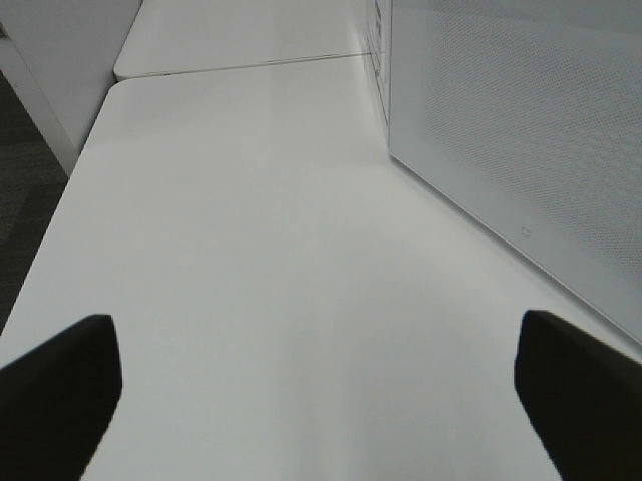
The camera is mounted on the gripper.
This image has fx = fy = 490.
**Question:** When you look at this picture and think about how far things are from the camera, which would you say is nearer, pixel (226, 21) or pixel (146, 278)?
**Answer:** Pixel (146, 278)

**Question:** When you look at this picture and think about how far things are from the camera, which would you say is nearer, pixel (563, 336) or pixel (598, 255)?
**Answer:** Pixel (563, 336)

**Question:** What depth would a depth sensor at the camera report for pixel (247, 273)? Use metres. No need to be exact.
**Answer:** 0.45 meters

**Question:** Give me the range from the camera to pixel (152, 273). Use metres. No need to be exact.
**Answer:** 0.46 meters

**Question:** Quick one: depth of pixel (402, 320)? Use metres. No need to be exact.
**Answer:** 0.40 meters

